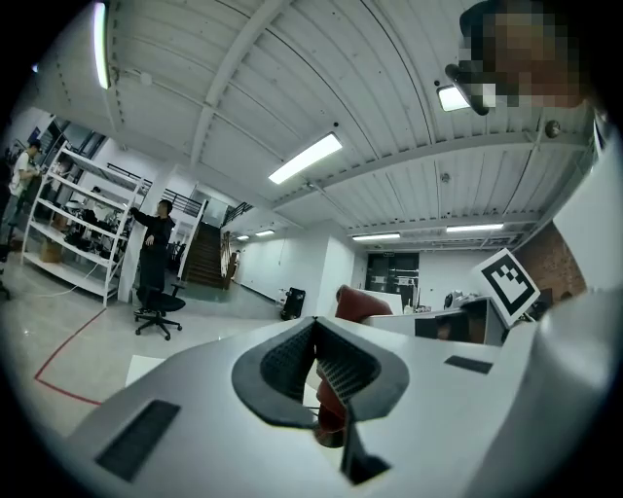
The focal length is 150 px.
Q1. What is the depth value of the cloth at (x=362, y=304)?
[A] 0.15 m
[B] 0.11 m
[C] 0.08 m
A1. A

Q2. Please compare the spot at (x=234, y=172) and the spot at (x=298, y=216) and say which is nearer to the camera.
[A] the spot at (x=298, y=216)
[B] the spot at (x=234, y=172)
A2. B

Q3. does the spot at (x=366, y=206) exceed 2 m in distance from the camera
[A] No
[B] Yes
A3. B

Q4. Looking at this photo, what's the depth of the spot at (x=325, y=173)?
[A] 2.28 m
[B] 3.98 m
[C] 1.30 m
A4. A

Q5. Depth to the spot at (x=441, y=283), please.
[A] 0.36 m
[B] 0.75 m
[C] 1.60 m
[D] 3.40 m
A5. D

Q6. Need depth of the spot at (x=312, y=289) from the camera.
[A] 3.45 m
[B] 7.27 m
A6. A

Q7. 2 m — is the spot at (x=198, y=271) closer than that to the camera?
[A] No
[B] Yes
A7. A

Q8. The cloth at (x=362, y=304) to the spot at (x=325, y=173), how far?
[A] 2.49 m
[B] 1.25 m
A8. A

